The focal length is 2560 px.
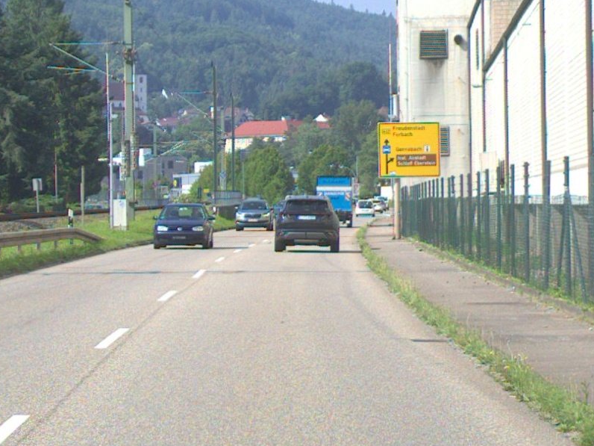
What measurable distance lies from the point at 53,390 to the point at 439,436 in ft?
15.3

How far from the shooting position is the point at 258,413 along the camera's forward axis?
61.3ft

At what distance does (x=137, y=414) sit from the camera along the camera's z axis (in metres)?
18.5

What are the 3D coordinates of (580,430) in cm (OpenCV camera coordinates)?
(190, 138, 1718)

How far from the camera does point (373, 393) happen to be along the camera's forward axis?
67.4ft

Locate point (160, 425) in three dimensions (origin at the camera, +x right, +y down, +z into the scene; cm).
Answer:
(-94, 139, 1761)

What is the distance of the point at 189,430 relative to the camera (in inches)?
678

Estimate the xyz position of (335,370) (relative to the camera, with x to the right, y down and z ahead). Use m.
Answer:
(0.35, 1.35, 23.57)

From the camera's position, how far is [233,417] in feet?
60.4

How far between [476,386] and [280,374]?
217 centimetres

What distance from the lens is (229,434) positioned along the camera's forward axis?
17.0 meters

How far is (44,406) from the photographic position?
1915cm

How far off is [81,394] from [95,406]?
3.37ft

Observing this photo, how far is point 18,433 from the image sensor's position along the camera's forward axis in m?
16.8

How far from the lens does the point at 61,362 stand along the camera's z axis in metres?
24.1
